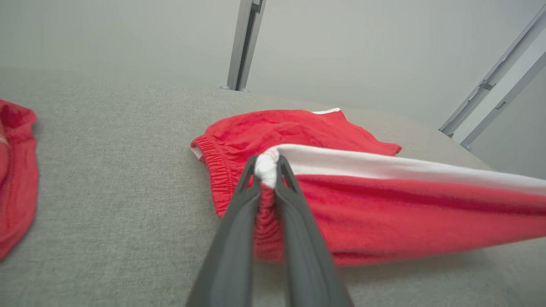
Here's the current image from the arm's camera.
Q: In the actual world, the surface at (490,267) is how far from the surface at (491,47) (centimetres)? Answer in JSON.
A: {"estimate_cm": 100.2}
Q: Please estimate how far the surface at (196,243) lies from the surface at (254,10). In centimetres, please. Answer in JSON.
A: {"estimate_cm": 61.2}
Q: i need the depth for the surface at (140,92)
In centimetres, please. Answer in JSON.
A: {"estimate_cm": 30.5}
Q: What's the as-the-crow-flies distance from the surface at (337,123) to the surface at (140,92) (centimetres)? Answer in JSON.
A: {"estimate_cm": 31.8}
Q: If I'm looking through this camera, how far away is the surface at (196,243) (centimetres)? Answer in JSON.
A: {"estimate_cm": 15.8}
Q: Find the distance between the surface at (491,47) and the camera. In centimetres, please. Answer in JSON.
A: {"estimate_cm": 77.9}
